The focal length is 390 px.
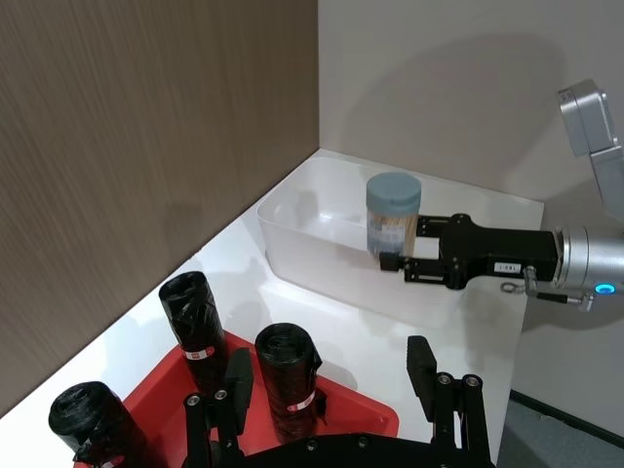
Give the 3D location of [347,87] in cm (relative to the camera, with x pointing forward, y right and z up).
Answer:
(79.0, 7.0, 29.1)

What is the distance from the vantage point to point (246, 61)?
604 millimetres

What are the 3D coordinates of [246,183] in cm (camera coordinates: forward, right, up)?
(70.9, -12.4, 8.2)

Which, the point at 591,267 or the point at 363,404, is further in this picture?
the point at 363,404

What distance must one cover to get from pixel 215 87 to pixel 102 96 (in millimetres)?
181

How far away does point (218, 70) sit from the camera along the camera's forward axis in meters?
0.561

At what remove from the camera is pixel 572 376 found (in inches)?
35.01

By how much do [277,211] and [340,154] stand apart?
1.186ft

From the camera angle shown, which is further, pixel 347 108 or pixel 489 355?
pixel 347 108

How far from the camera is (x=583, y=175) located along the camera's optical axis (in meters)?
0.654

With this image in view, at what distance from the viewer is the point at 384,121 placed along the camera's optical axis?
79.2 cm

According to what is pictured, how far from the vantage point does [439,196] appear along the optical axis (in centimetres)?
74.7

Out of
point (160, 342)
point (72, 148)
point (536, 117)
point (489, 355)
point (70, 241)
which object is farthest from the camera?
point (536, 117)

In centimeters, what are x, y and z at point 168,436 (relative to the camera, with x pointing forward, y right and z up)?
(40.6, -15.5, -22.2)

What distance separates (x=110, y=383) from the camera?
464 mm

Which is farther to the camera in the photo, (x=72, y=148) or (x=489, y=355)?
(x=489, y=355)

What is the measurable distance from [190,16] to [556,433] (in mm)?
1203

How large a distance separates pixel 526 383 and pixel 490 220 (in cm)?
55.4

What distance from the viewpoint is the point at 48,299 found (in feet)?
1.435

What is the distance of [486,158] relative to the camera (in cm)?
72.5

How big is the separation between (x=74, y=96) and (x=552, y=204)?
765 millimetres

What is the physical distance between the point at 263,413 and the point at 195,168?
359 mm

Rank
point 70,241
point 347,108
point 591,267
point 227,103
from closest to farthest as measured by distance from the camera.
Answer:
point 591,267, point 70,241, point 227,103, point 347,108
